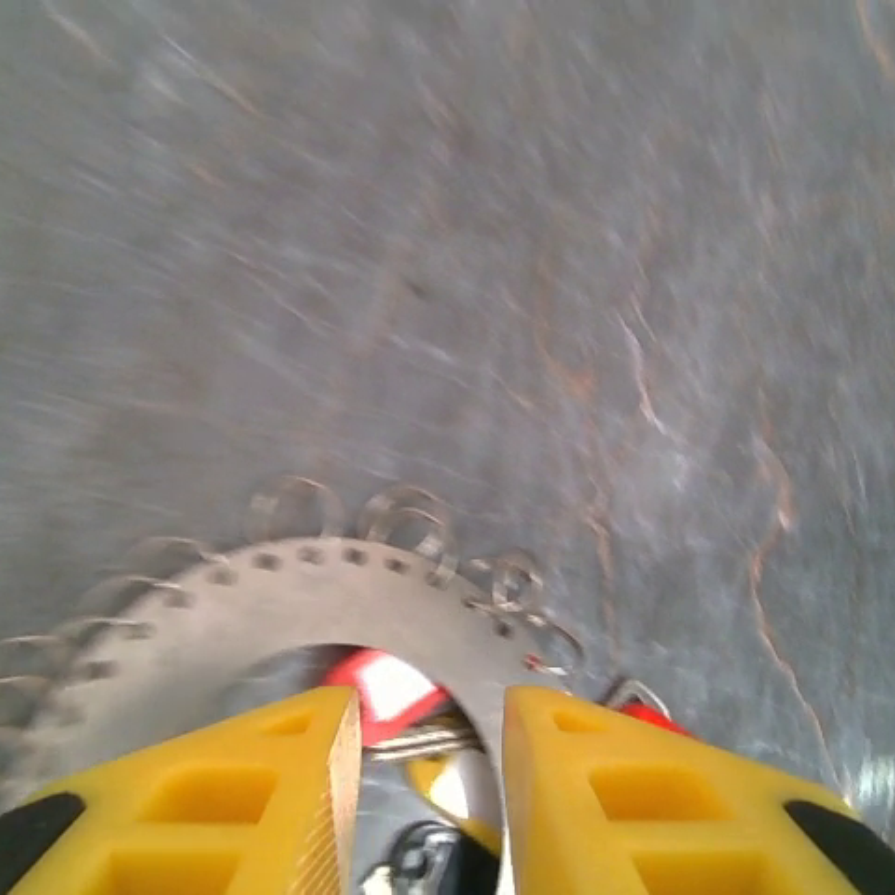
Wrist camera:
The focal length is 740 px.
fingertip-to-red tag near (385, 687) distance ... 0.101 metres
